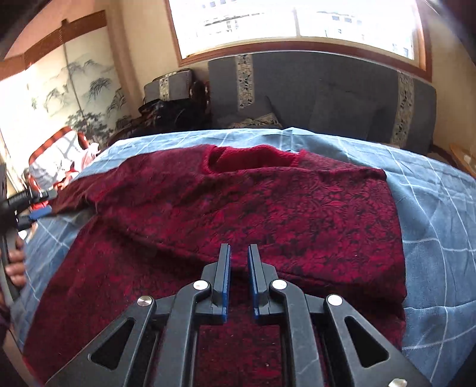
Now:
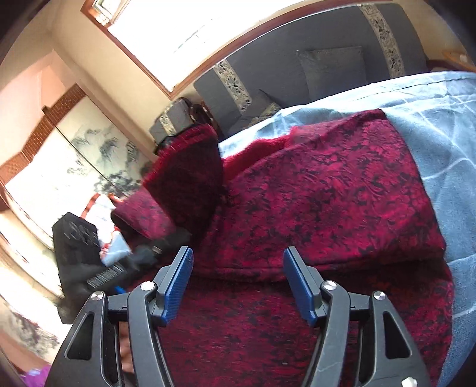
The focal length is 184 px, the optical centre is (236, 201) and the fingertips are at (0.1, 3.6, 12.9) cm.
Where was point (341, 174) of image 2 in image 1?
[341, 212]
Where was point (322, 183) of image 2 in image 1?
[323, 213]
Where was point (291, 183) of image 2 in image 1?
[295, 201]
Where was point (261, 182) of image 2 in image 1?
[265, 188]
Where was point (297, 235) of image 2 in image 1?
[292, 247]
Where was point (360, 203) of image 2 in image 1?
[353, 241]
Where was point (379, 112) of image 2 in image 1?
[383, 174]
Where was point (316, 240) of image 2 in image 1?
[309, 257]
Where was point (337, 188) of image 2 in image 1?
[336, 222]
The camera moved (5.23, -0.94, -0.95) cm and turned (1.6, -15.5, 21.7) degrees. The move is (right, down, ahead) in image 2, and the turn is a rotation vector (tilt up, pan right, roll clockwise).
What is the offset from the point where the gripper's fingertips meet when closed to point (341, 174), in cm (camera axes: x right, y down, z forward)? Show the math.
Match in image 1: (341, 212)
Lens distortion: noticeable, but triangulation still works here
Without the rotation = (341, 212) rotated by (-1.6, 15.5, -21.7) degrees = (416, 161)
Shift in x = 416 - 341 = 75 px
Pixels from centre = 416 - 236 = 180 px
Depth = (focal length × move right - pixels from centre × move ahead) / shift = (184 × 5.23 - 180 × (-0.95)) / 75 = (962.32 - (-171)) / 75 = 1133.32 / 75 = 15.1 cm
Right of the camera ≈ 9.8 cm
Down from the camera ≈ -2.5 cm
Offset = (right, down, depth) - fingertips = (9.8, -2.5, 15.1) - (0.1, 3.6, 12.9) = (9.7, -6.1, 2.2) cm
Would closing now pinch that exact spot? no
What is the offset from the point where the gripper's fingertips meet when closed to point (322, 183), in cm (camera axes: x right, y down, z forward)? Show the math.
Match in image 1: (323, 213)
Lens distortion: small
Without the rotation = (323, 213) rotated by (-1.6, 15.5, -21.7) degrees = (392, 171)
Shift in x = 392 - 322 = 70 px
Pixels from centre = 392 - 236 = 156 px
Depth = (focal length × move right - pixels from centre × move ahead) / shift = (184 × 5.23 - 156 × (-0.95)) / 70 = (962.32 - (-148.2)) / 70 = 1110.52 / 70 = 15.9 cm
Right of the camera ≈ 8.0 cm
Down from the camera ≈ -1.7 cm
Offset = (right, down, depth) - fingertips = (8.0, -1.7, 15.9) - (0.1, 3.6, 12.9) = (7.9, -5.3, 3.0) cm
Would closing now pinch that exact spot? no
